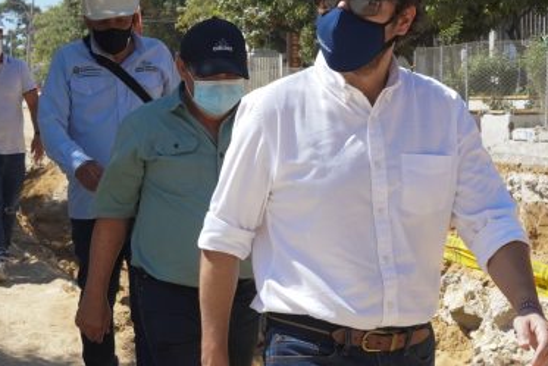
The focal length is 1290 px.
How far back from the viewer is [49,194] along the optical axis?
15.8 meters

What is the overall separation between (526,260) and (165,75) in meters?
3.34

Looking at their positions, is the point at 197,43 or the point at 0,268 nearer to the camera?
the point at 197,43

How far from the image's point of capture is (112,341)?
6194 millimetres

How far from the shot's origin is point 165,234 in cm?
458

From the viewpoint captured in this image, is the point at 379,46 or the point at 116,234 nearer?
the point at 379,46

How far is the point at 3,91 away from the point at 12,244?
280 cm

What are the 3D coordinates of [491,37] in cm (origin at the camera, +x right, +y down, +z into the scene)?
(506, -339, 3001)

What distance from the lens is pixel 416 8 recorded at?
10.6ft

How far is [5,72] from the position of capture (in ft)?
31.8

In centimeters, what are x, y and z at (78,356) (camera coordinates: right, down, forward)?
(-120, 106, 796)

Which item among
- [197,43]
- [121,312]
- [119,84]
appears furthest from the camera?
[121,312]

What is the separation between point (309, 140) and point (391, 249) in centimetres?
33

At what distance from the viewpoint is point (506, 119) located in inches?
787

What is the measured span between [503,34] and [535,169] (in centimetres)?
1592

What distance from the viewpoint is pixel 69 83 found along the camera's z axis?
20.1 ft

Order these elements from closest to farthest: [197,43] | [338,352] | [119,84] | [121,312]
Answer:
1. [338,352]
2. [197,43]
3. [119,84]
4. [121,312]

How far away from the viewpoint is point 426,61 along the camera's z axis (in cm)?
2493

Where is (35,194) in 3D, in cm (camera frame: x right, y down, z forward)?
(-297, 15, 1622)

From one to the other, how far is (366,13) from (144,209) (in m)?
1.76

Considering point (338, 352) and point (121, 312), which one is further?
point (121, 312)

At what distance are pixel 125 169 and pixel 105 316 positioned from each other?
2.36 feet

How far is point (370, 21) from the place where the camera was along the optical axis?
10.3 feet
